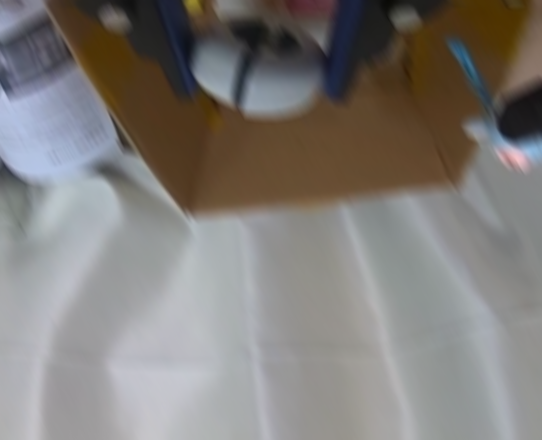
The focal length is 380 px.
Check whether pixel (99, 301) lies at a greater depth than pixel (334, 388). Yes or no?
Yes
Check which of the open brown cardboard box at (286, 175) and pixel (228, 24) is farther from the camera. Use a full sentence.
Of the pair the open brown cardboard box at (286, 175) and pixel (228, 24), the one farther out is the open brown cardboard box at (286, 175).
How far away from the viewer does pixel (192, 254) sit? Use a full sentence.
From the lens, pixel (192, 254) is about 0.393 meters away.
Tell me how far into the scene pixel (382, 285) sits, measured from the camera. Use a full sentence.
In this image, the depth of pixel (382, 285) is roughly 0.363 meters.
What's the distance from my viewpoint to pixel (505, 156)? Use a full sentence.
The estimated depth of pixel (505, 156) from the camera is 0.129 meters.
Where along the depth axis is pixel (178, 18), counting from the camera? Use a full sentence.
From the viewpoint of this photo, pixel (178, 18) is 0.087 meters away.
